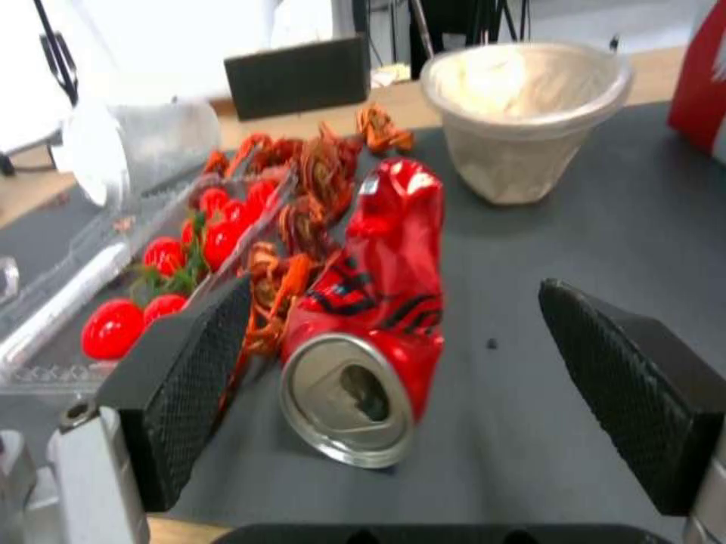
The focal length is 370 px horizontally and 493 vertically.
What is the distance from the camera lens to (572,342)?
0.357 ft

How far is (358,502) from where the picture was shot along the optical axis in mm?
147

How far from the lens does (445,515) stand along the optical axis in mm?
139

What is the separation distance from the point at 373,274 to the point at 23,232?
1.540 ft

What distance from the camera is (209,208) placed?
316 millimetres

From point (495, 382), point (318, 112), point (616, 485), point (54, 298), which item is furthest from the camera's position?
point (318, 112)

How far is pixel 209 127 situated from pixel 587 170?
0.431 metres

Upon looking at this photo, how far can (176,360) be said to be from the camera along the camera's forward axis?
8.1cm

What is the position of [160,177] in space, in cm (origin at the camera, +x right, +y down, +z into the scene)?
(-24.2, -8.7, 42.9)

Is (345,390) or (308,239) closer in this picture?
(345,390)

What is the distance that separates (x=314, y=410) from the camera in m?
0.150

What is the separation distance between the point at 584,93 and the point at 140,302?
36.3cm

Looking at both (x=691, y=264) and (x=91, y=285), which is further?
(x=91, y=285)

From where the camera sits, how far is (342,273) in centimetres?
15.9

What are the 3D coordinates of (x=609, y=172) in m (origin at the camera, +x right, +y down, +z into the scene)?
(0.203, -0.064, 0.304)

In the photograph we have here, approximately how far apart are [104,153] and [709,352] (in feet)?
1.593

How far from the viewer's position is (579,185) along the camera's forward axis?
0.296 metres

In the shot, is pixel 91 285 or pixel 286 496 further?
pixel 91 285

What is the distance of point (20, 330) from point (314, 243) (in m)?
0.225

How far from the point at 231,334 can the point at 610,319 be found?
10.3 cm

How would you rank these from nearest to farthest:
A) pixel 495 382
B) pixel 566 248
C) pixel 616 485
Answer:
1. pixel 616 485
2. pixel 495 382
3. pixel 566 248

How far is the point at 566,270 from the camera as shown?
0.225m

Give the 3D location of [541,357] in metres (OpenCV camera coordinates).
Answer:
(0.087, 0.031, 0.183)
